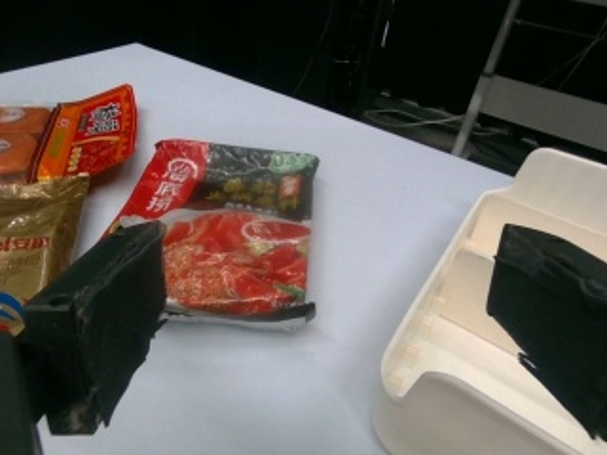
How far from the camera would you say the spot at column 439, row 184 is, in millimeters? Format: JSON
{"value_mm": 430}

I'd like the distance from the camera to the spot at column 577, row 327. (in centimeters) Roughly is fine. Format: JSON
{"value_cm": 7}

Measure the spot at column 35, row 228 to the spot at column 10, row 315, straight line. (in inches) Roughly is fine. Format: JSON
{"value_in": 3}

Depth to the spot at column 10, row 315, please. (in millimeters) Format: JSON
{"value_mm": 221}

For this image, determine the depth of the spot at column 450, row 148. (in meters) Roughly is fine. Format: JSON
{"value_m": 1.92}

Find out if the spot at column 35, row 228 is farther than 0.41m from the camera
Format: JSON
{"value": false}

